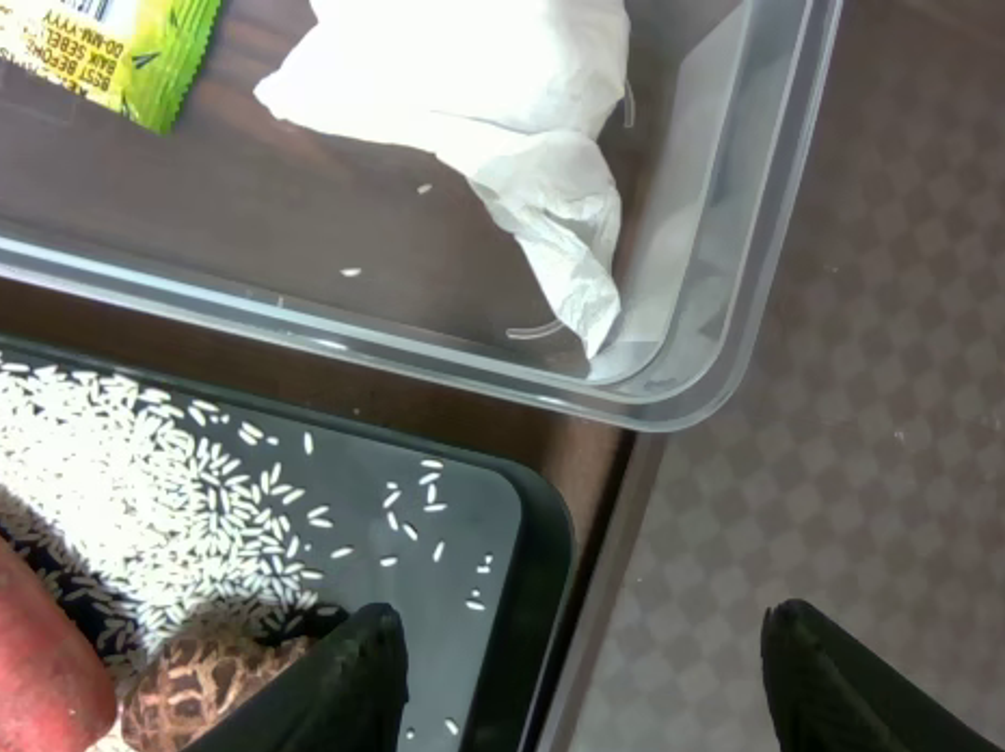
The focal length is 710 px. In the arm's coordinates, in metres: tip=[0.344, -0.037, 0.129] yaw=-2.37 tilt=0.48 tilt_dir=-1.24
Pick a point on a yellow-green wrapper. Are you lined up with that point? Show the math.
Yellow-green wrapper: pixel (117, 50)
Going straight down, the gripper lands at: (492, 484)
Gap right in the picture ≈ -0.103 m
Gap up in the picture ≈ 0.121 m
Picture right, in the arm's axes = (cos(yaw), sin(yaw)) = (cos(-2.37), sin(-2.37)) = (-0.717, -0.697)
Picture up, in the arm's axes = (-sin(yaw), cos(yaw)) = (0.697, -0.717)
Move = gap right × picture right + gap up × picture up = -0.103 × (-0.717, -0.697) + 0.121 × (0.697, -0.717) = (0.158, -0.015) m
New position = tip + move = (0.344, -0.037) + (0.158, -0.015) = (0.502, -0.052) m
Length of the move = √(0.158² + (-0.015)²) = 0.159 m
Lined up (within 0.02 m)? 0.159 ≥ 0.02, so no
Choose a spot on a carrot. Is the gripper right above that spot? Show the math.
Carrot: pixel (16, 662)
Going straight down, the gripper lands at: (492, 484)
Gap right in the picture ≈ -0.122 m
Gap up in the picture ≈ -0.040 m
Picture right, in the arm's axes = (cos(yaw), sin(yaw)) = (cos(-2.37), sin(-2.37)) = (-0.717, -0.697)
Picture up, in the arm's axes = (-sin(yaw), cos(yaw)) = (0.697, -0.717)
Move = gap right × picture right + gap up × picture up = -0.122 × (-0.717, -0.697) + (-0.040) × (0.697, -0.717) = (0.060, 0.114) m
New position = tip + move = (0.344, -0.037) + (0.060, 0.114) = (0.404, 0.077) m
Length of the move = √(0.060² + 0.114²) = 0.129 m
Lined up (within 0.02 m)? 0.129 ≥ 0.02, so no
